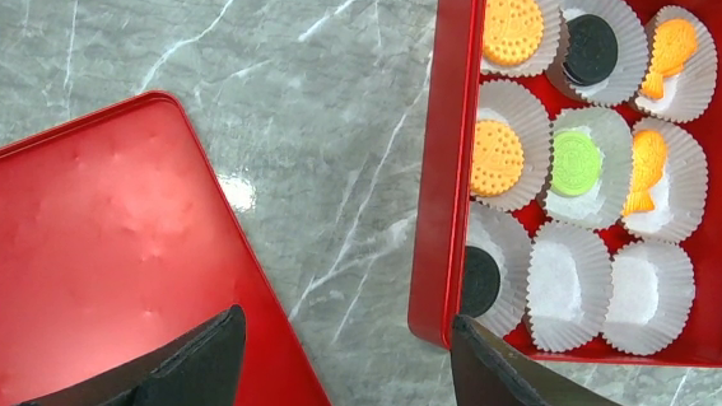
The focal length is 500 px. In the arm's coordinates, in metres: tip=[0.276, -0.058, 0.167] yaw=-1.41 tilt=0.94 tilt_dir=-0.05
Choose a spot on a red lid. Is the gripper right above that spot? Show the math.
Red lid: pixel (103, 238)
Spot straight below the gripper: (284, 300)
Offset right in the image ≈ -0.100 m
Offset up in the image ≈ 0.033 m
Image right, in the arm's axes = (cos(yaw), sin(yaw)) = (cos(-1.41), sin(-1.41)) = (0.160, -0.987)
Image up, in the arm's axes = (-sin(yaw), cos(yaw)) = (0.987, 0.160)
Move = offset right × image right + offset up × image up = -0.100 × (0.160, -0.987) + 0.033 × (0.987, 0.160) = (0.017, 0.104) m
Goal = tip + move = (0.276, -0.058) + (0.017, 0.104) = (0.293, 0.046) m
Distance to move = √(0.017² + 0.104²) = 0.105 m
Lined up (within 0.02 m)? 0.105 ≥ 0.02, so no
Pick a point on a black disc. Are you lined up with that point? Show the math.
Black disc: pixel (590, 64)
Spot straight below the gripper: (284, 300)
Offset right in the image ≈ 0.198 m
Offset up in the image ≈ 0.160 m
Image right, in the arm's axes = (cos(yaw), sin(yaw)) = (cos(-1.41), sin(-1.41)) = (0.160, -0.987)
Image up, in the arm's axes = (-sin(yaw), cos(yaw)) = (0.987, 0.160)
Move = offset right × image right + offset up × image up = 0.198 × (0.160, -0.987) + 0.160 × (0.987, 0.160) = (0.190, -0.170) m
Goal = tip + move = (0.276, -0.058) + (0.190, -0.170) = (0.466, -0.228) m
Distance to move = √(0.190² + (-0.170)²) = 0.255 m
Lined up (within 0.02 m)? 0.255 ≥ 0.02, so no
